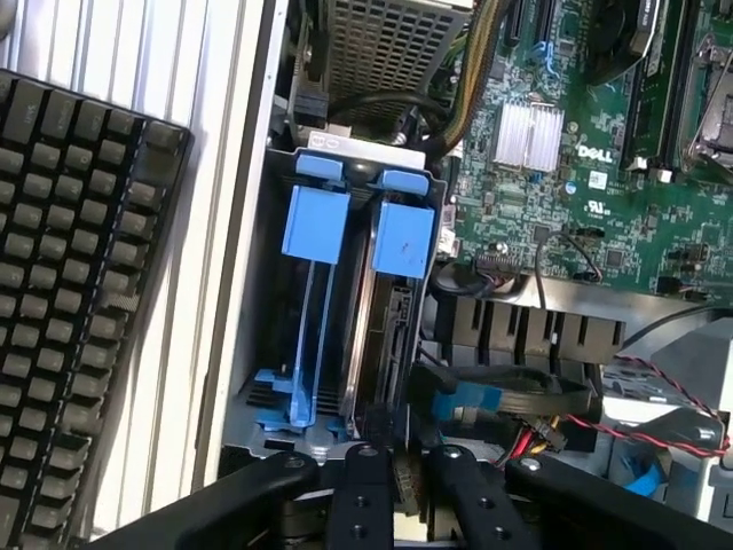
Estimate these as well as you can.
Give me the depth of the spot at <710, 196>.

Approximately 334 mm.

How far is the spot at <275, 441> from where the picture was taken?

185 mm from the camera.

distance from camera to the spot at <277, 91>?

It's about 176 mm away.

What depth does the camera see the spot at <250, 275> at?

168 mm, roughly.

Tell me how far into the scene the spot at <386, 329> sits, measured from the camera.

Depth: 180 mm.

